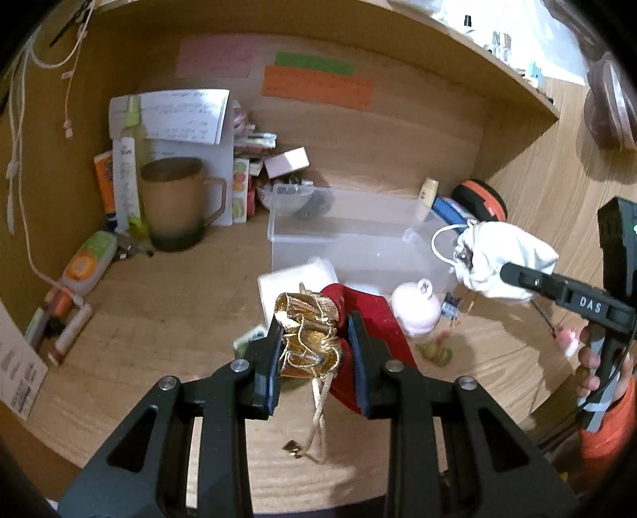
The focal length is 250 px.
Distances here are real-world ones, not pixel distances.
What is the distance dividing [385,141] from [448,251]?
29.7cm

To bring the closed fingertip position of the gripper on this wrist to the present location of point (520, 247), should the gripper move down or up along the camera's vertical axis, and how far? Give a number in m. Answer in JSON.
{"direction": "up", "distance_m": 0.044}

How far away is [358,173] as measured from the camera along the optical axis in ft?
1.607

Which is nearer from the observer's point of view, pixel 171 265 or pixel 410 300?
pixel 410 300

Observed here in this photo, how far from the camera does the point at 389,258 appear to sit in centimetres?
26.4

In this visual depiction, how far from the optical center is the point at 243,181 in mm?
352

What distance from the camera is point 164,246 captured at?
28.7 centimetres

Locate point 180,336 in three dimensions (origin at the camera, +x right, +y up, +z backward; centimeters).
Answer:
(-13.1, -7.5, -19.7)

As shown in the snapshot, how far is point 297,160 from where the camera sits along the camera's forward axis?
386 millimetres

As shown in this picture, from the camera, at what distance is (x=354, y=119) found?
0.422 meters

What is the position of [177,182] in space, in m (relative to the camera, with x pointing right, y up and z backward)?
(-0.167, 0.089, -0.247)

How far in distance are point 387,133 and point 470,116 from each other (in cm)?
23.4

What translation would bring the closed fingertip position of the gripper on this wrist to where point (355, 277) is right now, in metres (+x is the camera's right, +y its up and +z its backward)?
(0.042, 0.013, -0.147)

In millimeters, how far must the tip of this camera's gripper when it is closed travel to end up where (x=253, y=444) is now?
109

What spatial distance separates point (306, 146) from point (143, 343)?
0.421m

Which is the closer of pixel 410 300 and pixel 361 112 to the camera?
pixel 410 300

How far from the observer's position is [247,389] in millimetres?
70

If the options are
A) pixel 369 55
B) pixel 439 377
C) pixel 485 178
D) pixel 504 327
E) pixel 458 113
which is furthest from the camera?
pixel 485 178

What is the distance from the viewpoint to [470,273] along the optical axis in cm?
19.3

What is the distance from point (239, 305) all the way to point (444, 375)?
0.226 meters

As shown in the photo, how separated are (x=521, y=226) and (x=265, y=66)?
58.9 centimetres

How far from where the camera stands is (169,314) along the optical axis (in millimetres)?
214

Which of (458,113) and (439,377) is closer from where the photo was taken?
(439,377)

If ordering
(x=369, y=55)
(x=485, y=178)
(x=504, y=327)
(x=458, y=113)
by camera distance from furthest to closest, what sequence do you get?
1. (x=485, y=178)
2. (x=458, y=113)
3. (x=369, y=55)
4. (x=504, y=327)

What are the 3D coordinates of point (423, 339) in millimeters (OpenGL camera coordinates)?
(116, -90, -243)

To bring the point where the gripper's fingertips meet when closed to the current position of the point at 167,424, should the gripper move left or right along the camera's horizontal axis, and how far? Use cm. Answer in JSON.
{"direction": "left", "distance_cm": 4.1}

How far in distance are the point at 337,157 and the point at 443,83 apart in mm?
305
